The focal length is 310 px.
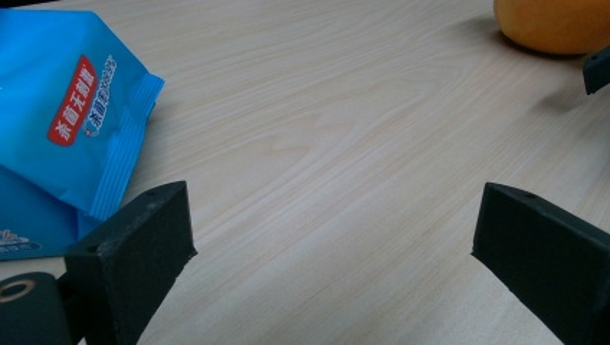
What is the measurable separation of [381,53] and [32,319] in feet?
0.992

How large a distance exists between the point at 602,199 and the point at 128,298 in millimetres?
236

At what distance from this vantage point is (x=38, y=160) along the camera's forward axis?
4.38 inches

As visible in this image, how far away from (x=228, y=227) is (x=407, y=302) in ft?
0.292

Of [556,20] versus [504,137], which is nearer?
[504,137]

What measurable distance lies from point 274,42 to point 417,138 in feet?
0.566

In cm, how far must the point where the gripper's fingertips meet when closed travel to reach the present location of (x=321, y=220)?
4.9

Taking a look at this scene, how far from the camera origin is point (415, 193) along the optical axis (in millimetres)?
175

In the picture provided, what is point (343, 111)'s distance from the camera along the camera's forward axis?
0.226 metres

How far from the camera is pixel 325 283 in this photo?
0.137m

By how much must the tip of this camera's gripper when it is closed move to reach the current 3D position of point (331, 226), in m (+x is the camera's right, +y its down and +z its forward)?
(0.004, 0.020, 0.044)

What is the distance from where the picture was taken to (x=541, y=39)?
28.5cm

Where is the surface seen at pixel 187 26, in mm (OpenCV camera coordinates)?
(-119, -149, 316)

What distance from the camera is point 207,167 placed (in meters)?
0.181

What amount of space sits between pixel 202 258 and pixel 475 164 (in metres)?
0.167

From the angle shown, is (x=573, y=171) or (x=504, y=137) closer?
(x=573, y=171)

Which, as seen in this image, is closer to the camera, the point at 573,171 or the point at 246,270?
the point at 246,270

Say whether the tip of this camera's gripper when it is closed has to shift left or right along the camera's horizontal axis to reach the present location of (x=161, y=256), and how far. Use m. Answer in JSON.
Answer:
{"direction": "left", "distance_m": 0.044}

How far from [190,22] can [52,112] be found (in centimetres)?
24.3

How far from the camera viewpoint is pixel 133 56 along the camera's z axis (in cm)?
18.4

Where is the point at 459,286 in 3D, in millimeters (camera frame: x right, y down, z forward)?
(69, 51, 138)

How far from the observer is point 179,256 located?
83 mm

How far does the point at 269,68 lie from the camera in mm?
264

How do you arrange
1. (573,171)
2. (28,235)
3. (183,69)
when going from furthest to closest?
(183,69) → (573,171) → (28,235)

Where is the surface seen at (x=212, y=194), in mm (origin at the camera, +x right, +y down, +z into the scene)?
(-50, 12, 168)

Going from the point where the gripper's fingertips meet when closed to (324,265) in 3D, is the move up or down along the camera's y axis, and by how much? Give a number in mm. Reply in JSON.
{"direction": "down", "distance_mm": 35}

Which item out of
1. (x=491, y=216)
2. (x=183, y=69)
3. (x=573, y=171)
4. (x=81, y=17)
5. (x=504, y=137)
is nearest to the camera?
(x=491, y=216)
